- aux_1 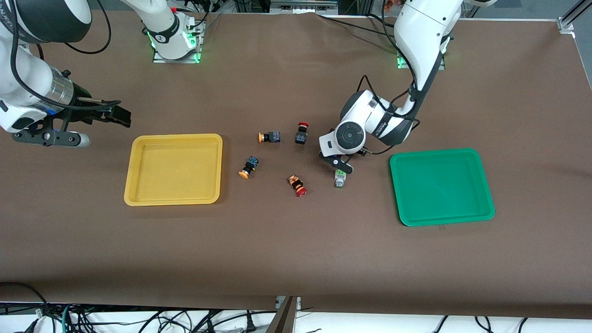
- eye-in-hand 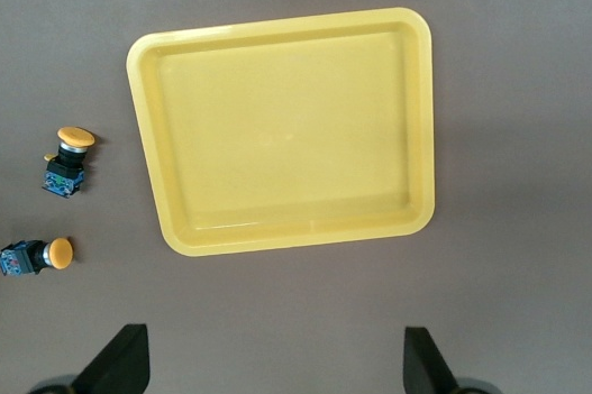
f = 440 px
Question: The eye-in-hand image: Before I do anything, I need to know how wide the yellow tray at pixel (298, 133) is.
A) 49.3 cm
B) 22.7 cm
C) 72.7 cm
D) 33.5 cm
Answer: D

